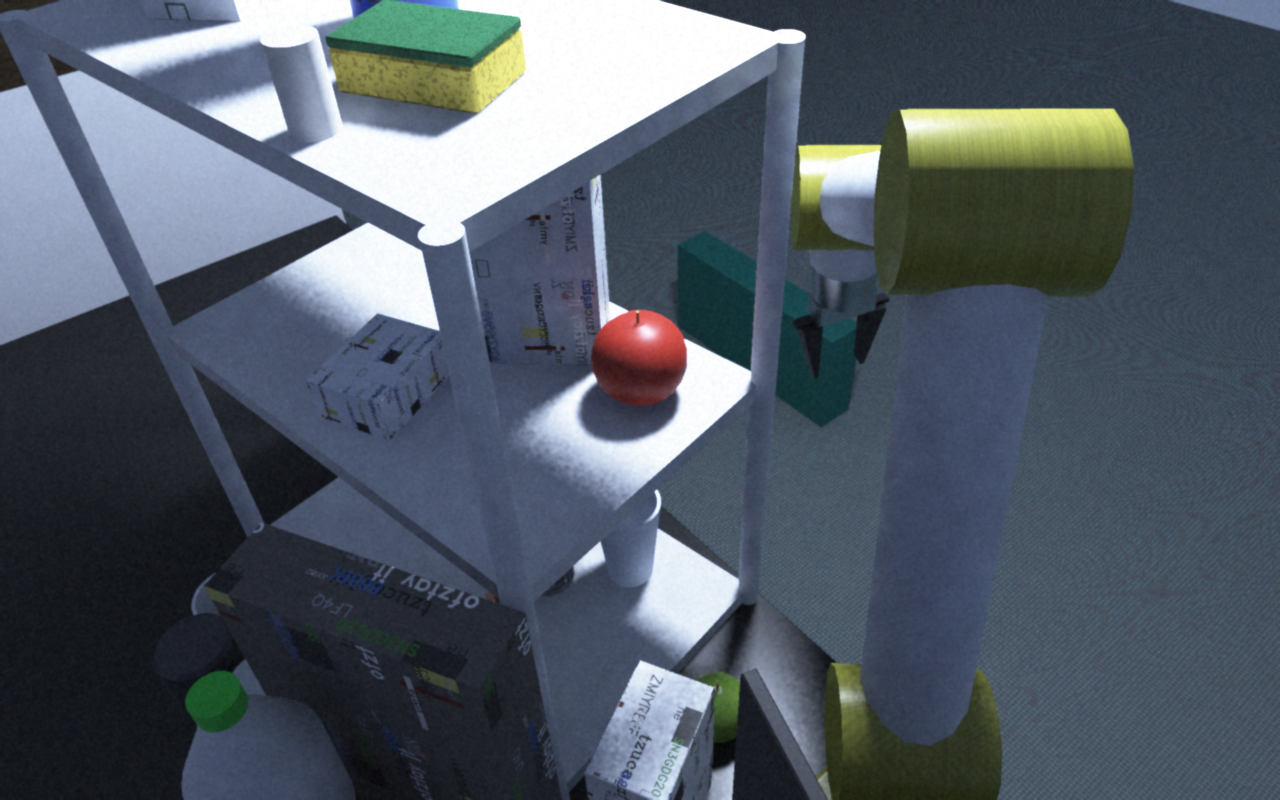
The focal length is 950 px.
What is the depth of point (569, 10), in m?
0.616
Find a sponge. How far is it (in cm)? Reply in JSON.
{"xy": [428, 55], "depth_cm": 49.5}
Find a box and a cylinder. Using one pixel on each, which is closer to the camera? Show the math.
Box: pixel (392, 670), depth ≈ 58.1 cm
Cylinder: pixel (302, 83), depth ≈ 47.0 cm
Depths: 47.0 < 58.1
Answer: cylinder
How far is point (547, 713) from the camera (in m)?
0.690
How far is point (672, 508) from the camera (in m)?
2.198
